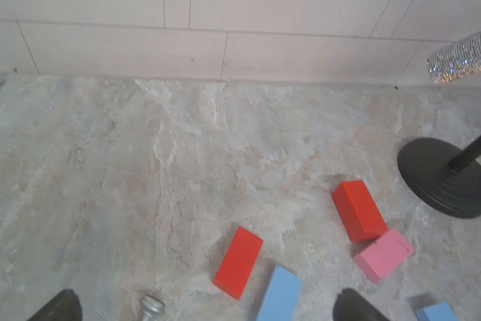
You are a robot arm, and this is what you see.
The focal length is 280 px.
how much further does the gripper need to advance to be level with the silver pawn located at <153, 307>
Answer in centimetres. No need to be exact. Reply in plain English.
Measured along the approach axis, the fingertips are short of the silver pawn located at <153, 307> by 9 centimetres.

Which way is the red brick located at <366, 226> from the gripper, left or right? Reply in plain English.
Relative to the end effector, the red brick located at <366, 226> falls on the right.

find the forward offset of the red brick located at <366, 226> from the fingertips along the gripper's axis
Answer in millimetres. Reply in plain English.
Ignoring sideways offset, the red brick located at <366, 226> is ahead of the fingertips along the gripper's pointing direction by 160 millimetres.

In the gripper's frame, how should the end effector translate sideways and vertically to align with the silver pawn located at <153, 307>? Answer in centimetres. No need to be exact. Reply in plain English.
To line the gripper up with the silver pawn located at <153, 307> in its own frame, it should move 5 centimetres to the left and 14 centimetres down.

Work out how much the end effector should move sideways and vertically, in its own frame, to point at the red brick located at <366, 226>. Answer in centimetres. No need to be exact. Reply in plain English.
In the gripper's own frame, pointing the fingers straight at the red brick located at <366, 226> calls for a shift of 16 centimetres to the right and 12 centimetres down.

